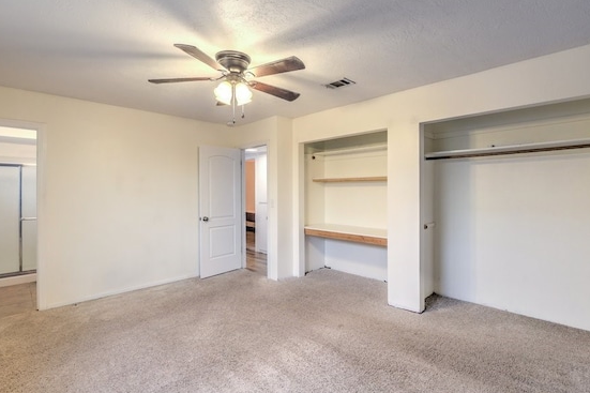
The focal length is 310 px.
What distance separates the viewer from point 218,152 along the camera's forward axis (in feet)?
16.0

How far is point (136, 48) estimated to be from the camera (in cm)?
241

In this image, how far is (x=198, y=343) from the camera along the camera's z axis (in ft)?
8.73

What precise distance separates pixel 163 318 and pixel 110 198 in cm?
175

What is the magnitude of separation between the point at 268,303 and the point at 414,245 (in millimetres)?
1770

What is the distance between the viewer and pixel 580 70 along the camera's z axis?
2.22 metres

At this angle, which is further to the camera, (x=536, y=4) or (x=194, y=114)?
(x=194, y=114)

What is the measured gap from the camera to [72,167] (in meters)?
3.74

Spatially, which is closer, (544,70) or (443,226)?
(544,70)

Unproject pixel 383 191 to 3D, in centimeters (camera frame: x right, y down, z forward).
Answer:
(128, -7, 435)

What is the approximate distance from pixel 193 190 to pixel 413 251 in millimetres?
3244

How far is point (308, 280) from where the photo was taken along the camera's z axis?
14.4 ft

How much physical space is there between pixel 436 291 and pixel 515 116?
86.4 inches

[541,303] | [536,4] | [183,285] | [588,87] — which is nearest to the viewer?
[536,4]

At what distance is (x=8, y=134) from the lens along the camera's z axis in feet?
15.0

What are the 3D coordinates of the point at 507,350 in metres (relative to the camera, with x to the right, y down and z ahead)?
(1.72, 1.25, 2.37)

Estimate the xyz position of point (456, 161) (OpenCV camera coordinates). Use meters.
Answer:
(1.91, -0.41, 3.52)

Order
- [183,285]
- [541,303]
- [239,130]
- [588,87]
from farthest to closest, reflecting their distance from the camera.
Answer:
[239,130], [183,285], [541,303], [588,87]

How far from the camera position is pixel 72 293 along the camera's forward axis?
3705mm

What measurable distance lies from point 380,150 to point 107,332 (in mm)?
3804

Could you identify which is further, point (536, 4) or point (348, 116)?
point (348, 116)

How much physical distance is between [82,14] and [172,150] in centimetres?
262

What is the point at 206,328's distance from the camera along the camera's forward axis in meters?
2.95
